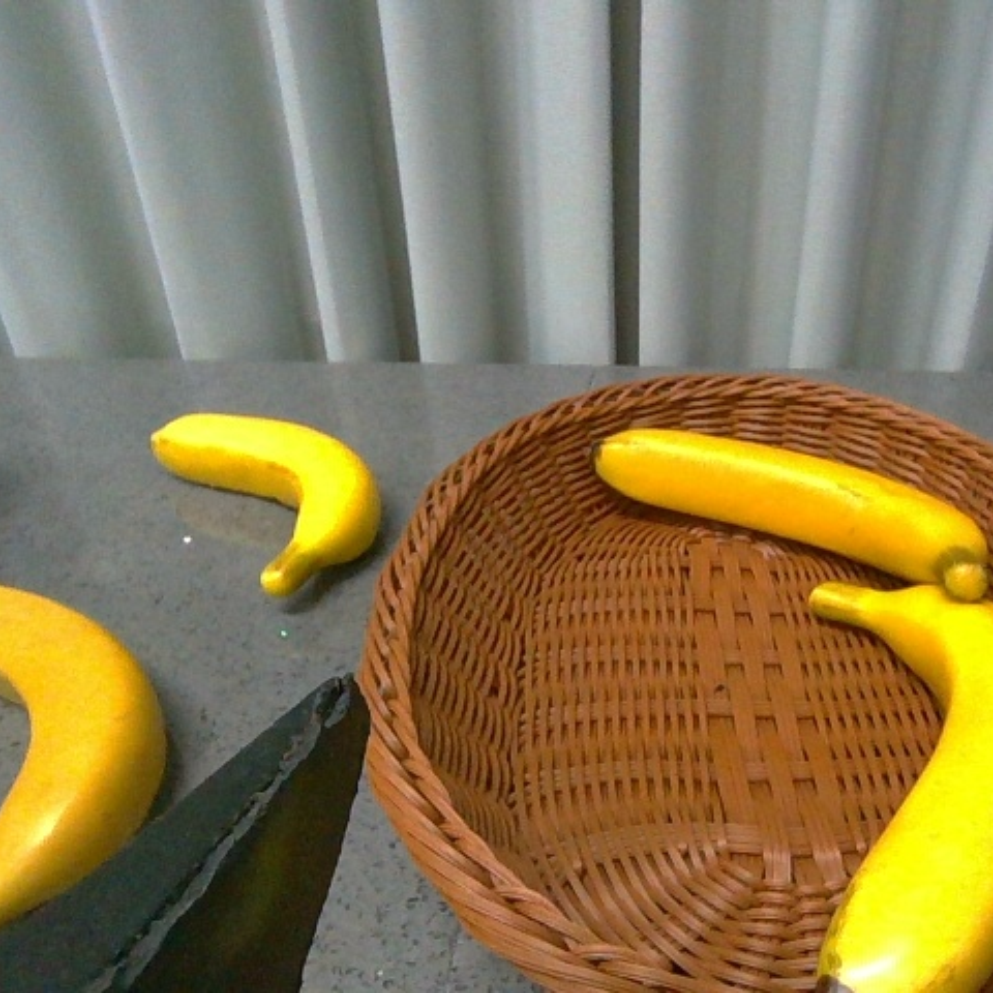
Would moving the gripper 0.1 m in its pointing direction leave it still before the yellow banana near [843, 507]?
Yes
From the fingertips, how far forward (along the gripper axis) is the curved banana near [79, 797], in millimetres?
87 mm
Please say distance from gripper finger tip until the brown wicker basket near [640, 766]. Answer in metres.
0.189 m
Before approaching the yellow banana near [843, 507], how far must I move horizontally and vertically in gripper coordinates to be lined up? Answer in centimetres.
Right 9.3 cm / down 10.9 cm
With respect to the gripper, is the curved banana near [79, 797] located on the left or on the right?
Left
